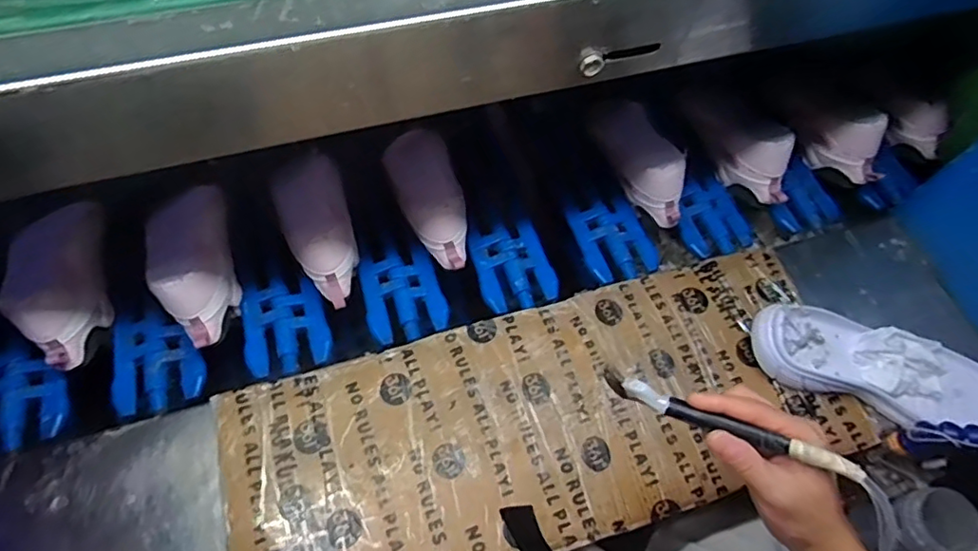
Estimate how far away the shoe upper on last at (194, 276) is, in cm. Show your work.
Opposite edges: (179, 195), (206, 347)
Real size parallel to the image plane ≈ 16.9 cm
Size in the image = sqrt((206 - 179)^2 + (347 - 195)^2) = 154 px
Focal length ≈ 580 px
Distance from the camera = focal length * real size / size in the image = 580 * 16.9 / 154 = 63.6 cm
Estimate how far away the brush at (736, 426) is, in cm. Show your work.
Opposite edges: (606, 381), (866, 479)
Real size parallel to the image plane ≈ 20.1 cm
Size in the image = sqrt((866 - 606)^2 + (479 - 381)^2) = 278 px
Distance from the camera = focal length * real size / size in the image = 580 * 20.1 / 278 = 41.9 cm
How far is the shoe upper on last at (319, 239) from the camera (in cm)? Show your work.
Opposite edges: (299, 158), (343, 307)
Real size parallel to the image plane ≈ 18.2 cm
Size in the image = sqrt((343 - 299)^2 + (307 - 158)^2) = 155 px
Distance from the camera = focal length * real size / size in the image = 580 * 18.2 / 155 = 68.1 cm
